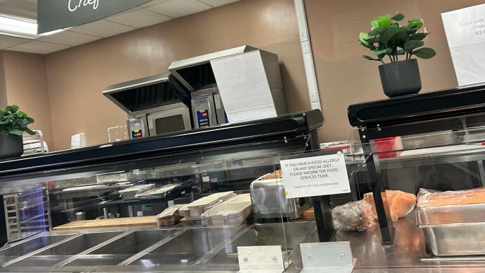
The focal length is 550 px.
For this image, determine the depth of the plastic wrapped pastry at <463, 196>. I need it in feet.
5.7
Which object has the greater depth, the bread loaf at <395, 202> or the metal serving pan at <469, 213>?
bread loaf
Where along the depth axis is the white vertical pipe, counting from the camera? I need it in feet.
15.4
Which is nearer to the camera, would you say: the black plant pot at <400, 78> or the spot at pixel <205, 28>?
black plant pot at <400, 78>
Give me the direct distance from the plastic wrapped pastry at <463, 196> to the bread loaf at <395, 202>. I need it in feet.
0.9
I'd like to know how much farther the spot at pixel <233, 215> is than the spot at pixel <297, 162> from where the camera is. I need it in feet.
1.2
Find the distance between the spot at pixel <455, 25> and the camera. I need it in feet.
12.7
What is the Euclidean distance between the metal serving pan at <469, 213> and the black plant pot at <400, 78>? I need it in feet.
1.6
